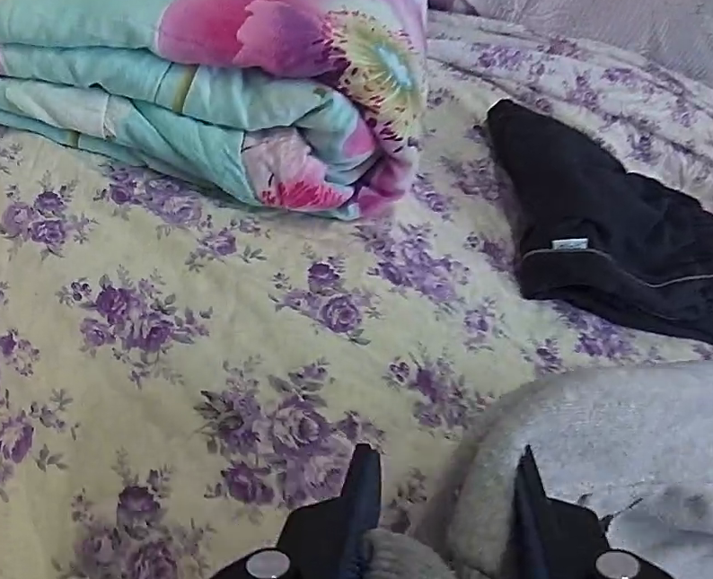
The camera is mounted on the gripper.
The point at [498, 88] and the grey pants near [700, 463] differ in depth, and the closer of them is the grey pants near [700, 463].
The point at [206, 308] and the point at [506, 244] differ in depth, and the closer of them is the point at [206, 308].
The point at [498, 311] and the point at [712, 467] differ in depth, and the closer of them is the point at [712, 467].
